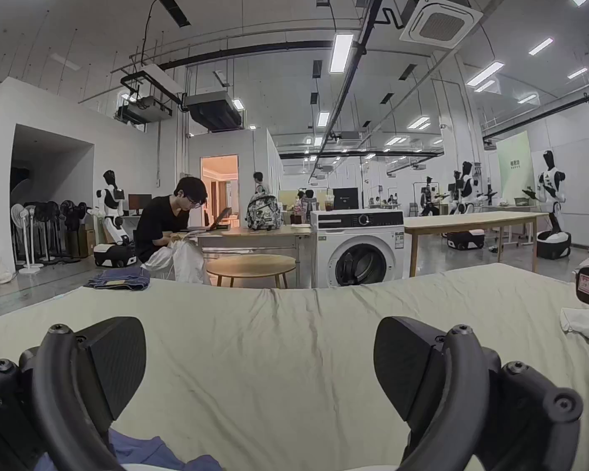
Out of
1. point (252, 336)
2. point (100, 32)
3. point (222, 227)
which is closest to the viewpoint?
point (252, 336)

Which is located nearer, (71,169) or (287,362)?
(287,362)

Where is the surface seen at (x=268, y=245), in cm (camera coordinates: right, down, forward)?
(-17.8, 7.2, 163.7)

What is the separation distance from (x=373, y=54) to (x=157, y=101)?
239.90 inches

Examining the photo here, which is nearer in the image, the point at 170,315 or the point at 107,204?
the point at 170,315

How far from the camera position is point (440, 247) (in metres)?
4.40

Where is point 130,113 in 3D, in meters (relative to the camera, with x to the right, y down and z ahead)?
(-3.946, -2.942, 4.306)

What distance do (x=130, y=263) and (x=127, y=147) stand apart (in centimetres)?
329.4

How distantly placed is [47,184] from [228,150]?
503.3cm

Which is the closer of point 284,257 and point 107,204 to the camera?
point 284,257

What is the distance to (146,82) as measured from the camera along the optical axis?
3.98m

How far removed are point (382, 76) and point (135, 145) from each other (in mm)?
7958

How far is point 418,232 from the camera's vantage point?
1.54 metres

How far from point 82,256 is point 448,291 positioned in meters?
5.13

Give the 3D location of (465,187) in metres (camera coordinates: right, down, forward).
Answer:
(3.128, -0.738, 3.577)

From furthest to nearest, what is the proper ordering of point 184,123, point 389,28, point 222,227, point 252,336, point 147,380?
point 184,123 > point 389,28 > point 222,227 > point 252,336 > point 147,380

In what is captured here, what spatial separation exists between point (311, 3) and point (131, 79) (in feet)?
13.43

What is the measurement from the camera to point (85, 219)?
11.271ft

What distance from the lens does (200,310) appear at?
2.355 feet

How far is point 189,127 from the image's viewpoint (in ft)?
19.70

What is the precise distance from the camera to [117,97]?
13.518ft

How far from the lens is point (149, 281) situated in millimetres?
925

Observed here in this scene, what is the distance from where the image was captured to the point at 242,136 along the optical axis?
612.4 centimetres
